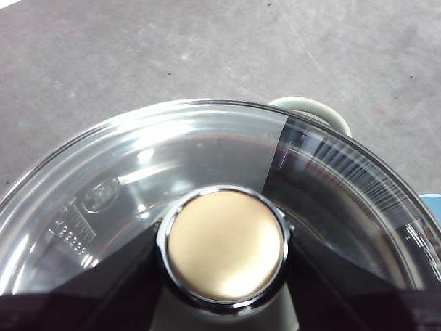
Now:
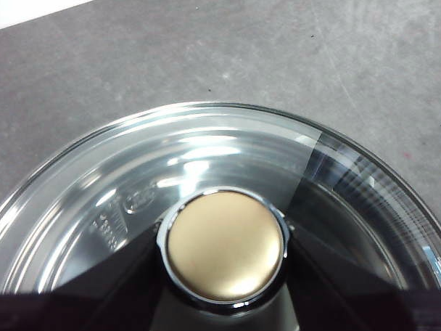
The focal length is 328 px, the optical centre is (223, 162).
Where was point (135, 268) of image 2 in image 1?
on the gripper
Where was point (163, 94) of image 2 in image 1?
[120, 84]
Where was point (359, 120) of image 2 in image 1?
[328, 84]
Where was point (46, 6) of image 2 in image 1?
out of view
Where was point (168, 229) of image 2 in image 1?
moved
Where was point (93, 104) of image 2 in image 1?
[45, 106]
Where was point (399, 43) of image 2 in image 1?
[357, 1]
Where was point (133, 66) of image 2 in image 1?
[83, 59]
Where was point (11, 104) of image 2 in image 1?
out of view
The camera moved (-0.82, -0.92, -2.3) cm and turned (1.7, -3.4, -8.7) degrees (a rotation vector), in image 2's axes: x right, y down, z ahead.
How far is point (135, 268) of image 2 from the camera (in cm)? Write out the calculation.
Match in image 1: it moves with the camera, so can't triangulate
Depth ≈ 9.2 cm
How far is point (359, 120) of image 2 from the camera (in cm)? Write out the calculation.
Match in image 1: (328, 84)
Lens distortion: small
Corrected for the turn = (328, 84) rotated by (-1.7, 3.4, 8.7) degrees = (359, 111)
Parallax in y = 111 − 120 = -9 px, too small to triangulate
Depth ≈ 44.6 cm
